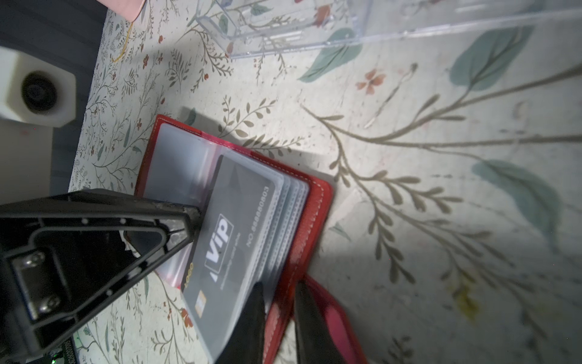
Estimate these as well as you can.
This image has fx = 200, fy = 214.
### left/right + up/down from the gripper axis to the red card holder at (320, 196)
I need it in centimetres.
right by 1.7; up by 3.9

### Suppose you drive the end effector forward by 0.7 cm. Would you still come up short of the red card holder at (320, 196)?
yep

